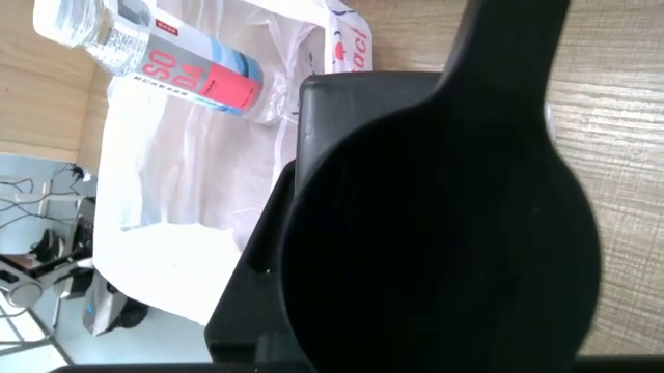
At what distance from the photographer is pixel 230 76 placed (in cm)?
29.1

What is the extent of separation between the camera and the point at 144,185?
357mm

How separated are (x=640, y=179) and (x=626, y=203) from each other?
0.63 inches

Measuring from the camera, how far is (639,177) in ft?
0.667

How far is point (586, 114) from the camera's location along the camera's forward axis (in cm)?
21.9

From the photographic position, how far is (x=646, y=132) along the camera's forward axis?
203mm

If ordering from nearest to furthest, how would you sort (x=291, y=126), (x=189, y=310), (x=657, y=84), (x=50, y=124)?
(x=657, y=84), (x=189, y=310), (x=291, y=126), (x=50, y=124)

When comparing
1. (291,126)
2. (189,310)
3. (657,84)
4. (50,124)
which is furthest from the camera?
(50,124)

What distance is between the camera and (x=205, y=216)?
15.95 inches

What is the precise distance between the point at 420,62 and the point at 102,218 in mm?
326

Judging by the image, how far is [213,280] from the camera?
27.2 cm

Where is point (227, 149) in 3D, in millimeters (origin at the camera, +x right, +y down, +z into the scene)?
(-120, -41, 393)

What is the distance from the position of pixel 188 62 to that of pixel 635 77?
30.2cm

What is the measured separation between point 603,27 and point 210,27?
0.375 metres

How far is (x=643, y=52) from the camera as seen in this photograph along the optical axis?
20.4 centimetres

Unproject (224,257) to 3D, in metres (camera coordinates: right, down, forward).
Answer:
(-0.090, 0.062, 0.286)

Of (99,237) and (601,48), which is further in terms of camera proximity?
(99,237)

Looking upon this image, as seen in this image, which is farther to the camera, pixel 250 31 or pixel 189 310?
pixel 250 31

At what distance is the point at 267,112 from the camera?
350 millimetres

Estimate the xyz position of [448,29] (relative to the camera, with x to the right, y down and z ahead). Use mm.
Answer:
(92, -122, 264)

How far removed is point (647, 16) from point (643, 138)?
0.074 metres

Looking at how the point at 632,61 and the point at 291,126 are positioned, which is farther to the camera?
the point at 291,126

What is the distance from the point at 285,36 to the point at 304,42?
2.7 centimetres
